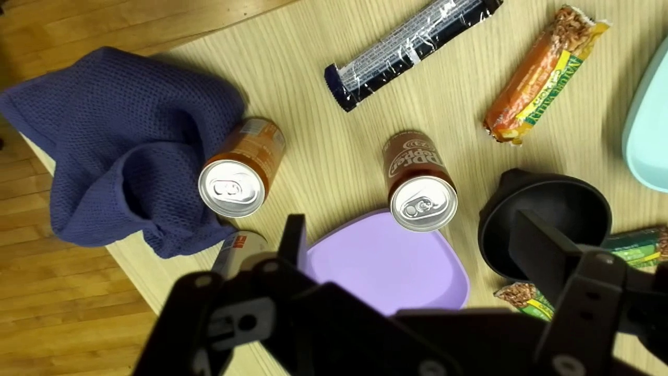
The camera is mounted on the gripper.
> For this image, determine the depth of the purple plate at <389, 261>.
The camera is 45.5 cm from the purple plate at <389, 261>.
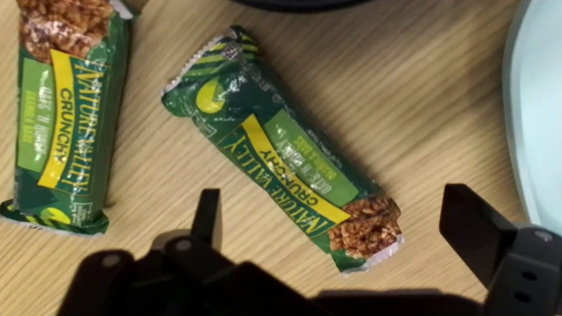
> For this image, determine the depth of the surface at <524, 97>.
The camera is 19.4 cm from the surface at <524, 97>.
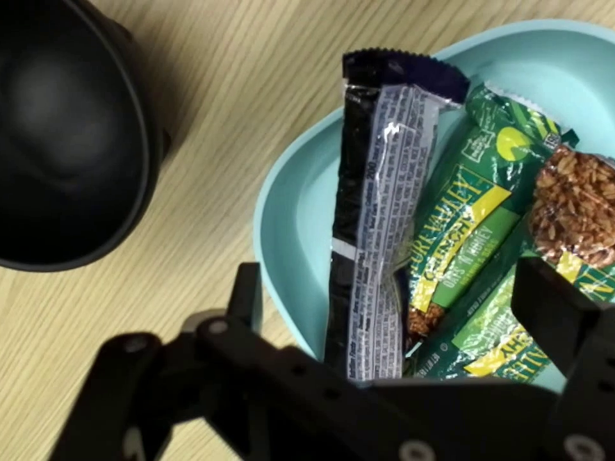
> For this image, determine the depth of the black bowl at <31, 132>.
The camera is 22.8 cm from the black bowl at <31, 132>.
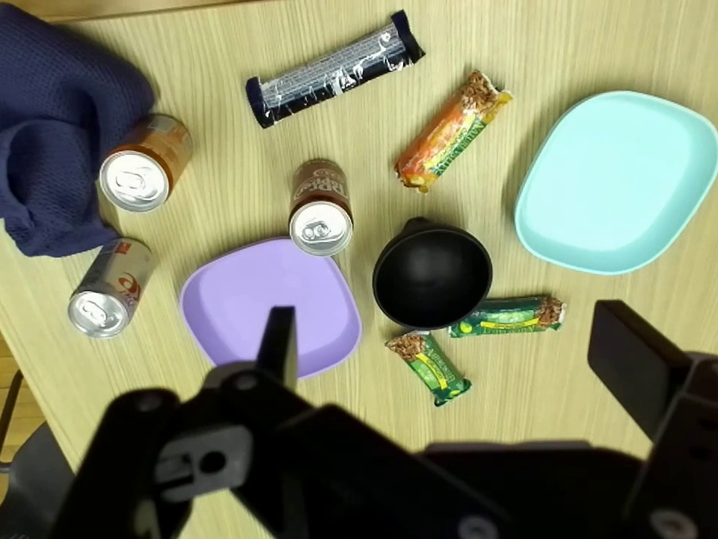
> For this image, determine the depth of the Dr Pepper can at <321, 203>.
The camera is 45.1 cm from the Dr Pepper can at <321, 203>.
